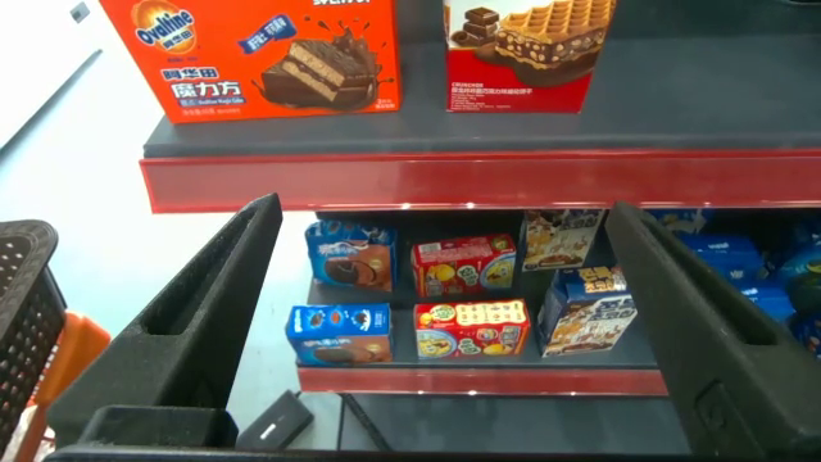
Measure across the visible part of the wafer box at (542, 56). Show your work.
Physical size ≈ 9.2 cm
Opposite edges: (448, 56), (597, 56)
Size in pixels = 597 - 448 = 149 px
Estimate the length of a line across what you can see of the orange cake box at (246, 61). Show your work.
Physical size ≈ 17.1 cm
Opposite edges: (136, 61), (398, 61)
Size in pixels = 398 - 136 = 262 px
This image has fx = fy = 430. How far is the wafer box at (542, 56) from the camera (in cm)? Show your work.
Depth = focal length * physical size / size in pixels = 430 * 9.2 / 149 = 26.6 cm
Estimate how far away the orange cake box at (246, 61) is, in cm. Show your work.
Depth = focal length * physical size / size in pixels = 430 * 17.1 / 262 = 28.1 cm
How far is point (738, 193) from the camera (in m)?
0.288
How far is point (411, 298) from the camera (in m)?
0.656
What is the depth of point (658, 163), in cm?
27.9
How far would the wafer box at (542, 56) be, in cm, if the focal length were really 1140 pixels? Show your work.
Depth = focal length * physical size / size in pixels = 1140 * 9.2 / 149 = 70.4 cm
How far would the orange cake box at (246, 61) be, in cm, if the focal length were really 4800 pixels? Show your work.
Depth = focal length * physical size / size in pixels = 4800 * 17.1 / 262 = 313.3 cm
